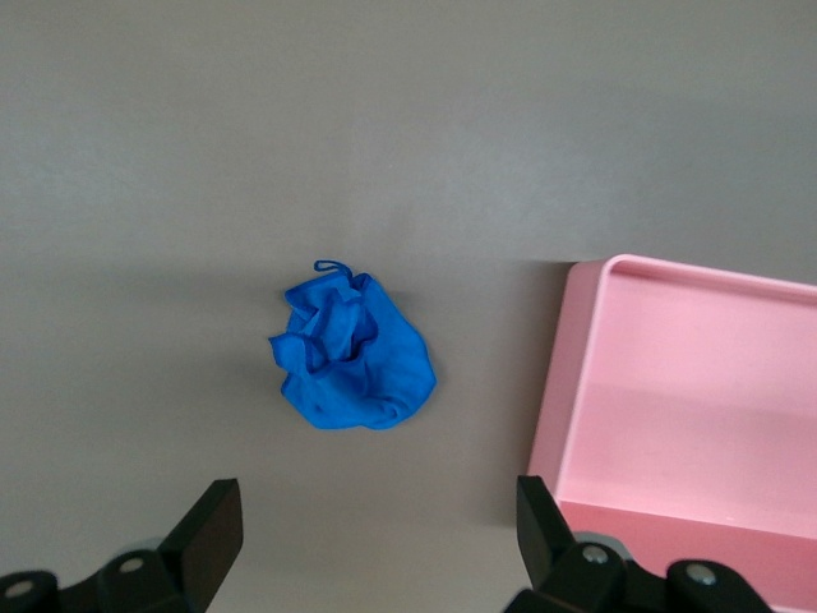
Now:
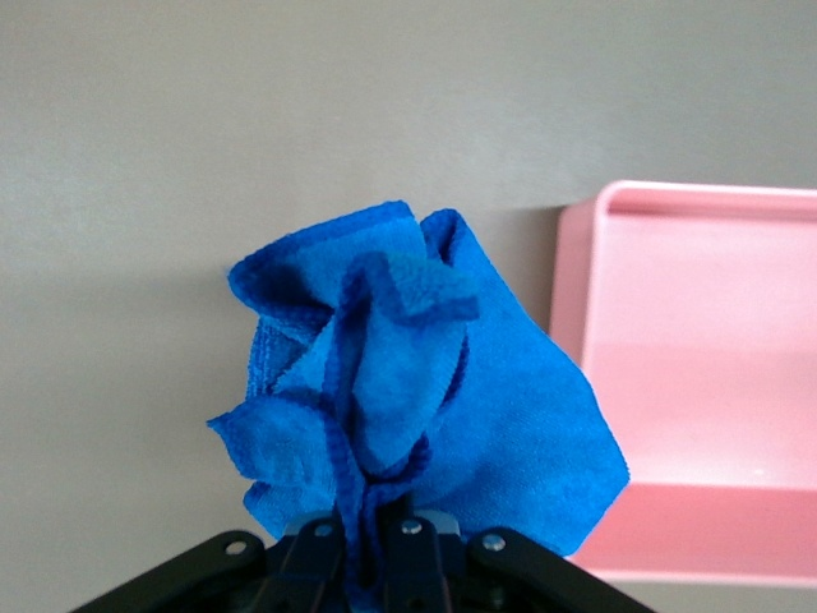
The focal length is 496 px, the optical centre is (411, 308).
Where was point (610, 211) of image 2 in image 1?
[612, 272]
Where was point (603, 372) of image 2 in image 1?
[592, 408]
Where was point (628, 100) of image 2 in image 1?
[636, 181]
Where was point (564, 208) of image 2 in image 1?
[573, 265]
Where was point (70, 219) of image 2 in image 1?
[149, 222]
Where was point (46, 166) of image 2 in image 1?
[136, 176]
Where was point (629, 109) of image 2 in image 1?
[637, 188]
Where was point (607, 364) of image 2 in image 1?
[595, 402]
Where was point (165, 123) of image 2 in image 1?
[244, 152]
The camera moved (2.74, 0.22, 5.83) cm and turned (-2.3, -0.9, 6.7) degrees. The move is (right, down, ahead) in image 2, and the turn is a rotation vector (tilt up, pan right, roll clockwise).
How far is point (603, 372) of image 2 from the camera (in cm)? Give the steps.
Match in image 1: (592, 408)
Lens distortion: small
Corrected for the turn = (592, 408) rotated by (2.3, 0.9, -6.7) degrees = (609, 366)
Disparity in x = 609 - 603 = 6 px, too small to triangulate
Depth ≈ 38.2 cm
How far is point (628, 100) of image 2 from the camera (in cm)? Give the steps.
Match in image 1: (636, 181)
Lens distortion: small
Corrected for the turn = (636, 181) rotated by (2.3, 0.9, -6.7) degrees = (630, 132)
Disparity in y = 132 - 100 = 32 px
Pixels from centre = 132 - 308 = -176 px
Depth = (focal length · move down - pixels from centre · move ahead) / disparity = (496 · 0.22 - (-176) · 5.83) / 32 = (109.12 - (-1026.08)) / 32 = 1135.2 / 32 = 35.5 cm
